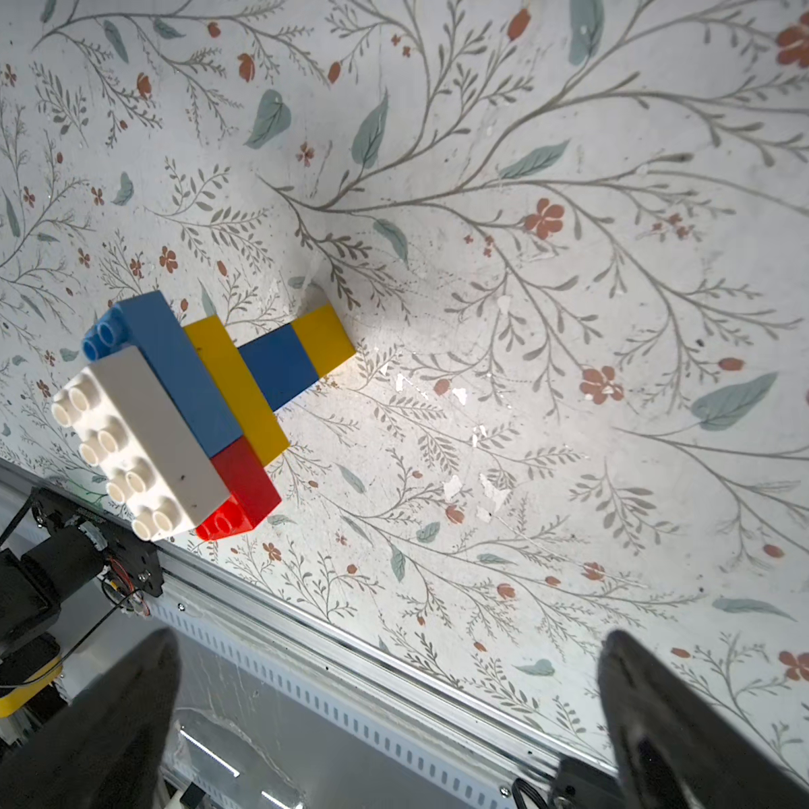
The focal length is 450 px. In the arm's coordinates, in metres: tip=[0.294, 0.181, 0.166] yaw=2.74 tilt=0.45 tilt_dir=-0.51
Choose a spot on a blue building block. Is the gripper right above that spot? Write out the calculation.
Blue building block: pixel (275, 355)
Going straight down, the gripper lands at: (535, 381)
Gap right in the picture ≈ -0.113 m
Gap up in the picture ≈ 0.013 m
Picture right, in the arm's axes = (cos(yaw), sin(yaw)) = (cos(2.74), sin(2.74)) = (-0.920, 0.391)
Picture up, in the arm's axes = (-sin(yaw), cos(yaw)) = (-0.391, -0.920)
Move = gap right · picture right + gap up · picture up = -0.113 · (-0.920, 0.391) + 0.013 · (-0.391, -0.920) = (0.099, -0.056) m
New position = tip + move = (0.294, 0.181) + (0.099, -0.056) = (0.393, 0.125) m
Length of the move = √(0.099² + (-0.056)²) = 0.114 m
Lined up (within 0.02 m)? 0.114 ≥ 0.02, so no
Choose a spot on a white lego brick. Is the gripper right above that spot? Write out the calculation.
White lego brick: pixel (113, 402)
Going straight down, the gripper lands at: (535, 381)
Gap right in the picture ≈ -0.118 m
Gap up in the picture ≈ 0.019 m (measured parallel to the ground, though from here the point appears below the landing spot)
Picture right, in the arm's axes = (cos(yaw), sin(yaw)) = (cos(2.74), sin(2.74)) = (-0.920, 0.391)
Picture up, in the arm's axes = (-sin(yaw), cos(yaw)) = (-0.391, -0.920)
Move = gap right · picture right + gap up · picture up = -0.118 · (-0.920, 0.391) + 0.019 · (-0.391, -0.920) = (0.101, -0.064) m
New position = tip + move = (0.294, 0.181) + (0.101, -0.064) = (0.395, 0.117) m
Length of the move = √(0.101² + (-0.064)²) = 0.120 m
Lined up (within 0.02 m)? 0.120 ≥ 0.02, so no
